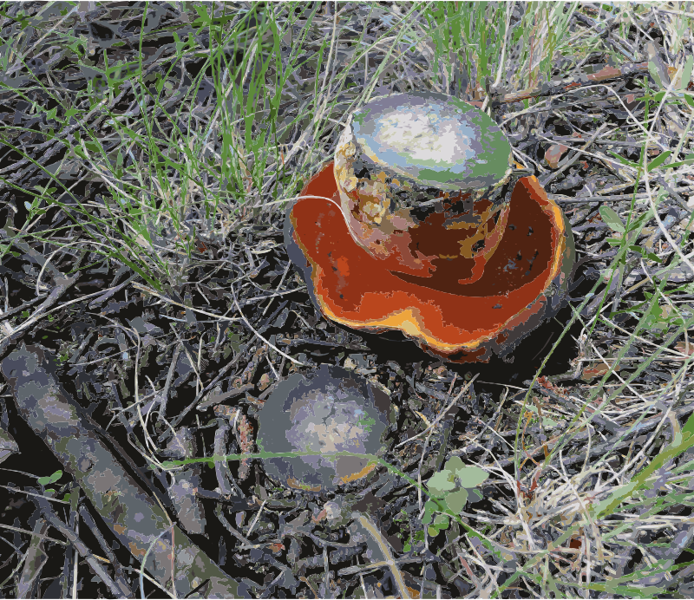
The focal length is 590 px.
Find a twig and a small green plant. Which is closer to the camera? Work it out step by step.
Twig: pixel (576, 81), depth ≈ 31.6 cm
Small green plant: pixel (451, 492), depth ≈ 24.6 cm
Comparison: 24.6 < 31.6
Answer: small green plant
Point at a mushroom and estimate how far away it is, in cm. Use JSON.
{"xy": [430, 231], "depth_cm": 23.9}
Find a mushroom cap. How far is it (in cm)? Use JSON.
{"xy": [425, 306], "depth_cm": 26.4}
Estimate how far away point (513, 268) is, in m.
0.272
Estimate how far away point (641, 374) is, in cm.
28.2
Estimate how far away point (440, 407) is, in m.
0.281
